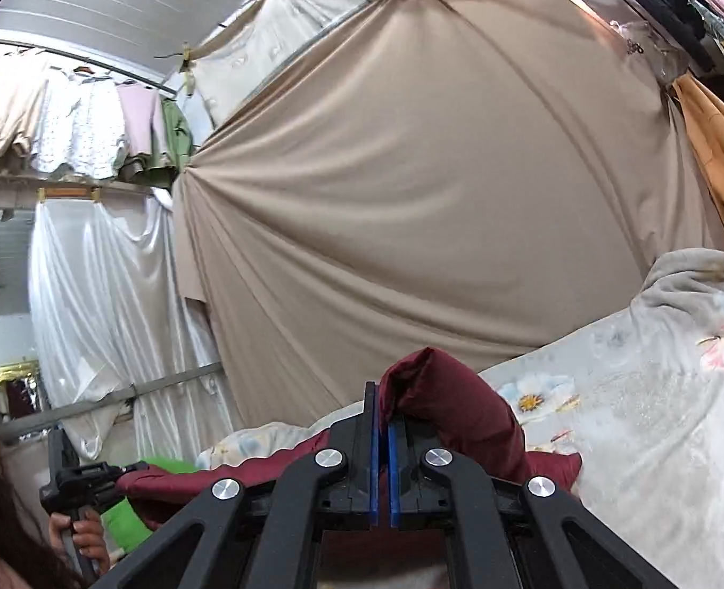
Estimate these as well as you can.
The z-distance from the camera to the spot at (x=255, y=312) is 108.8 centimeters.
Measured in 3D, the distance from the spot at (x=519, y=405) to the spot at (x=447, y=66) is 89.7 centimeters.
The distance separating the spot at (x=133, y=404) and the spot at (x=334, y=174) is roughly 96.7 centimeters.
